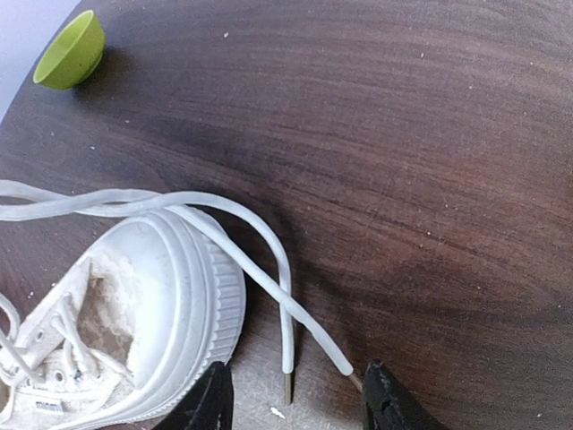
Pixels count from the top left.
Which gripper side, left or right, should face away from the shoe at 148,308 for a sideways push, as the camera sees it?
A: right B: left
A
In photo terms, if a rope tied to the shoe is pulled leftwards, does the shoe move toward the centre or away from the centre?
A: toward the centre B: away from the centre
B
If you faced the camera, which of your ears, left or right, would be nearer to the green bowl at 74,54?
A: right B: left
A
